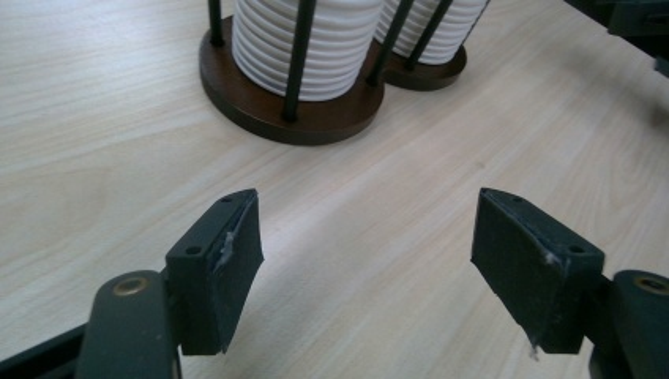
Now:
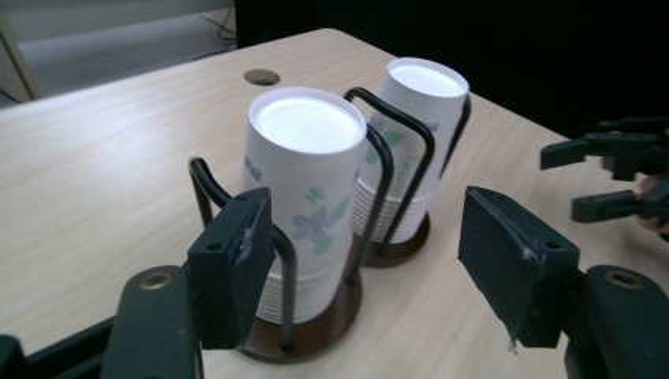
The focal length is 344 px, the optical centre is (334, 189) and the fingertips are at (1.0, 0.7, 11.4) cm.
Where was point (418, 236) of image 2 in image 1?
[452, 65]
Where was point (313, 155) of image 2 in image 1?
out of view
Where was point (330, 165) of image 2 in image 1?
out of view
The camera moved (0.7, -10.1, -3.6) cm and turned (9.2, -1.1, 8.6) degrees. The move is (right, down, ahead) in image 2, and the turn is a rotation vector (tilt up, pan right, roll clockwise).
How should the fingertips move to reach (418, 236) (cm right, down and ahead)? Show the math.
In image 1: (452, 65)
Lens distortion: small
Corrected for the turn = (452, 65) rotated by (-9.2, 1.1, -8.6) degrees = (439, 108)
Disparity in y = 108 - 236 = -128 px
Pixels from centre = 108 - 189 = -81 px
Depth = (focal length · move down - pixels from centre · move ahead) / disparity = (344 · (-10.1) - (-81) · (-3.6)) / (-128) = (-3474.4 - 291.6) / (-128) = -3766 / (-128) = 29.4 cm
Right of the camera = (x - centre x) · depth / focal length = (418 - 334) · 29.4 / 344 = 7.2 cm
Down from the camera = (y - centre y) · depth / focal length = (236 - 189) · 29.4 / 344 = 4.0 cm
From the fingertips = (right, down, depth) - fingertips = (7.2, 4.0, 29.4) - (1.0, 0.7, 11.4) = (6.2, 3.3, 18.0) cm
Between the fingers? no
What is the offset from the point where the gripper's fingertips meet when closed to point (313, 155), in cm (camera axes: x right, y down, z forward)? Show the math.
In image 1: out of view, so can't triangulate
Depth by eye ≈ 13.9 cm
Right of the camera = (x - centre x) · depth / focal length = (313 - 334) · 13.9 / 344 = -0.8 cm
Down from the camera = (y - centre y) · depth / focal length = (155 - 189) · 13.9 / 344 = -1.4 cm
From the fingertips = (right, down, depth) - fingertips = (-0.8, -1.4, 13.9) - (1.0, 0.7, 11.4) = (-1.8, -2.1, 2.5) cm
Between the fingers? no
